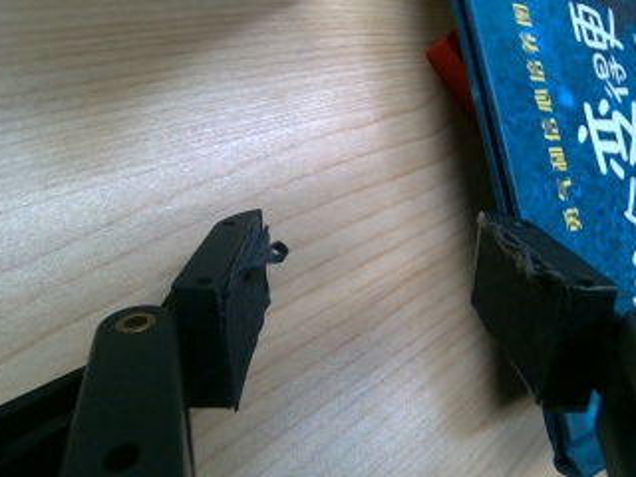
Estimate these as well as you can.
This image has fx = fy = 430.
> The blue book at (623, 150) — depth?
approx. 0.145 metres
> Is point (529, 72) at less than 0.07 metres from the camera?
no
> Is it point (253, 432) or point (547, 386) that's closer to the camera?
point (547, 386)
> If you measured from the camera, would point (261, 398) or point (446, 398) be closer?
point (261, 398)
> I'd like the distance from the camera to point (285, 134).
approx. 0.120 metres
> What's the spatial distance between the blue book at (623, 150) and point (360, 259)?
approx. 0.102 metres
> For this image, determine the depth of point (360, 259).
approx. 0.124 metres
